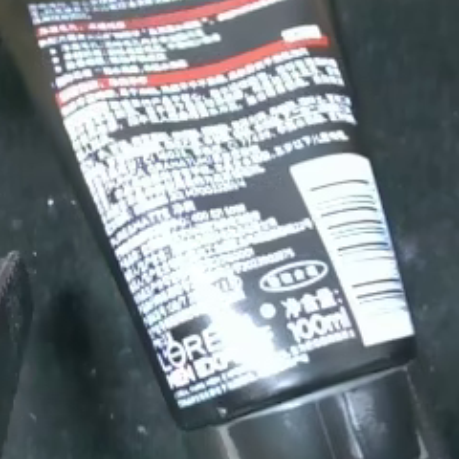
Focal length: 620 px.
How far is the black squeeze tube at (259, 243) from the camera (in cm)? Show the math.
Actual size ≈ 5.4 cm
Edge pixels: (115, 280), (384, 213)
Apparent size = √((384 - 115)² + (280 - 213)²) = 277 px
Depth = focal length · actual size / apparent size = 620 · 5.4 / 277 = 12.1 cm
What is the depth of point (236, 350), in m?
0.104
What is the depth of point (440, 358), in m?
0.150
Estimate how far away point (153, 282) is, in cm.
11.1
